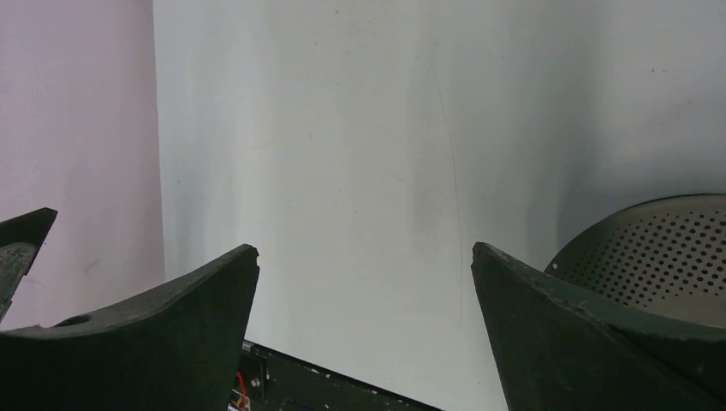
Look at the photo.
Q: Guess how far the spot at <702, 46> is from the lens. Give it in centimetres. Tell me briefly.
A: It's 24.7 centimetres away.
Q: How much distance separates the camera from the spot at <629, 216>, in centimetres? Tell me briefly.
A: Looks like 22.2 centimetres.
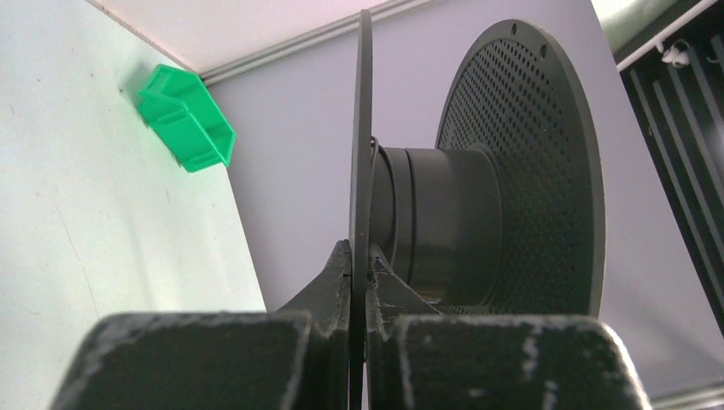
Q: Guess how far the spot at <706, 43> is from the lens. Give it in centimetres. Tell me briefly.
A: It's 197.0 centimetres away.
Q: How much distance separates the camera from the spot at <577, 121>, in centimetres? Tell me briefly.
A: Looks like 11.1 centimetres.
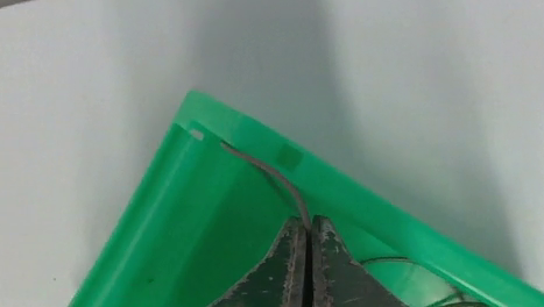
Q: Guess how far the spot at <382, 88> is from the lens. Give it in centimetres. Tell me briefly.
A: It's 22.4 centimetres away.
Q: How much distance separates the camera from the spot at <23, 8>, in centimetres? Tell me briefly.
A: Looks like 25.9 centimetres.
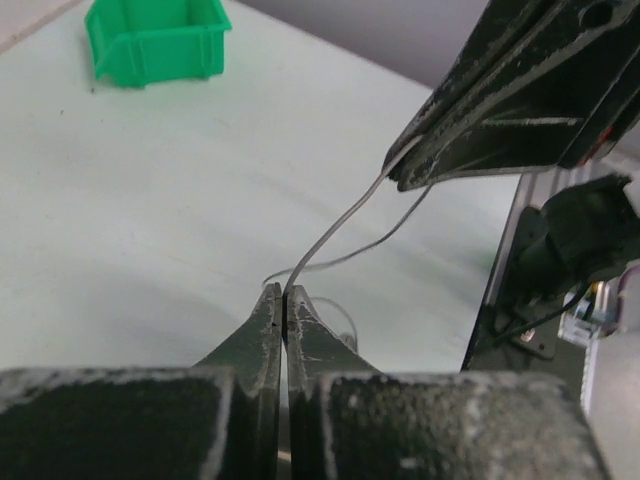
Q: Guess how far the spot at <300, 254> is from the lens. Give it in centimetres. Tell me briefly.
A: It's 48.8 centimetres away.
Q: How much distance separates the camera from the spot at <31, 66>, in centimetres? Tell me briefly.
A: Looks like 55.4 centimetres.
